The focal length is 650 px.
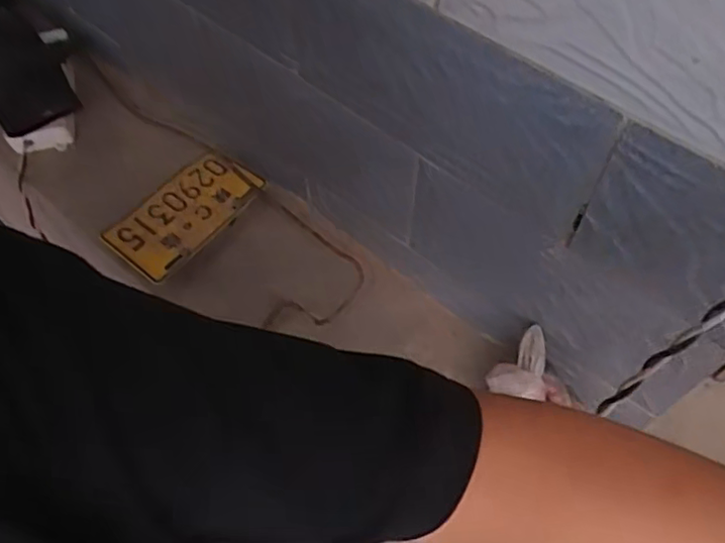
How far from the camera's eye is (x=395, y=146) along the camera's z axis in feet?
1.884

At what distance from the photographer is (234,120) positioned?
77.4 centimetres

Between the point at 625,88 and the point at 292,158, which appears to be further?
the point at 292,158

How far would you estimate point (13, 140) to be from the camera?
81.1 cm

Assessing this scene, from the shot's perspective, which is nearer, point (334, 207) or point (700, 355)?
point (700, 355)

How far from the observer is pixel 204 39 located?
2.258 feet

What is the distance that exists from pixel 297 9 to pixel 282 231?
26.5 cm

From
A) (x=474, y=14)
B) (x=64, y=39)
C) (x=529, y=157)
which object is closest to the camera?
(x=474, y=14)

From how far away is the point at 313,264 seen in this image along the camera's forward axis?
0.717 meters

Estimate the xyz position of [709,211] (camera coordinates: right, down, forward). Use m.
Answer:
(0.202, -0.035, 0.380)

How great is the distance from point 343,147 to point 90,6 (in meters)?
0.418

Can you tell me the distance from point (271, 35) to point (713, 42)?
0.397m

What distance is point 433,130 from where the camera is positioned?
520mm

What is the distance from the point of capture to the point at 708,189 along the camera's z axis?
370mm

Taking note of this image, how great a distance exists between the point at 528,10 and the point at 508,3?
13 mm

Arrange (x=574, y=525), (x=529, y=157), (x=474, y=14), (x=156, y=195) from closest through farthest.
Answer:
(x=574, y=525) < (x=474, y=14) < (x=529, y=157) < (x=156, y=195)

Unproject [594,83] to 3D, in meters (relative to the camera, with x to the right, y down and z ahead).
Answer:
(0.133, -0.108, 0.375)

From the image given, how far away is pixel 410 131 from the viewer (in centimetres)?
54.0

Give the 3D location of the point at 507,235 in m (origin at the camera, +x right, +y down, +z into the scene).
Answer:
(0.123, -0.030, 0.552)

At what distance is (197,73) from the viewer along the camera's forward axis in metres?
0.750

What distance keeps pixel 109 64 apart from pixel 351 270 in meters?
0.482

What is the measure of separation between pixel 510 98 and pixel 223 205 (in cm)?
43.1

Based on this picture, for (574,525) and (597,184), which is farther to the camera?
(597,184)
